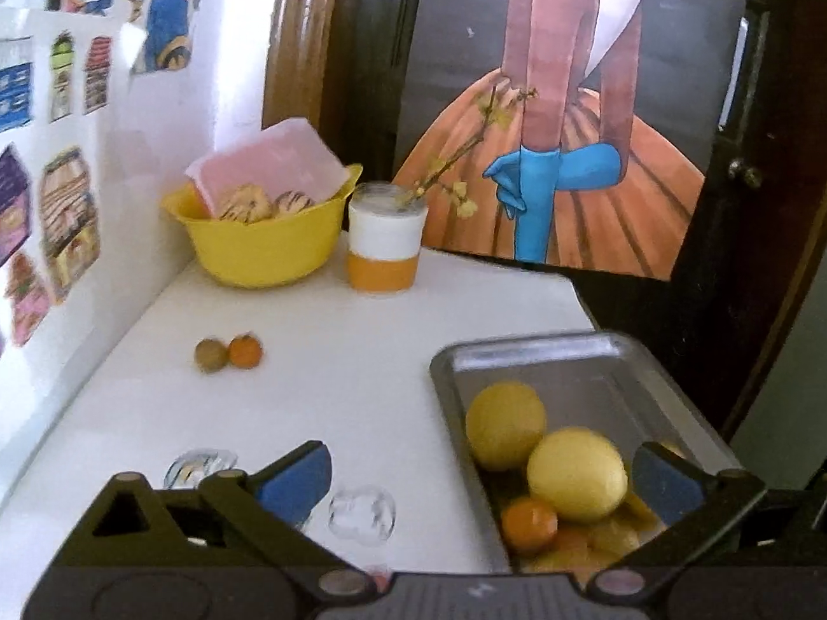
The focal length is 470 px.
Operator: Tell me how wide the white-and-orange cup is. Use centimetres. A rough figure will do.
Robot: 8cm.
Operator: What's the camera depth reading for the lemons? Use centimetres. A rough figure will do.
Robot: 26cm.
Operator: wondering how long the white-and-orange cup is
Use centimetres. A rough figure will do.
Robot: 12cm.
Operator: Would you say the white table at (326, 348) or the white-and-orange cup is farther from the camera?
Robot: The white-and-orange cup.
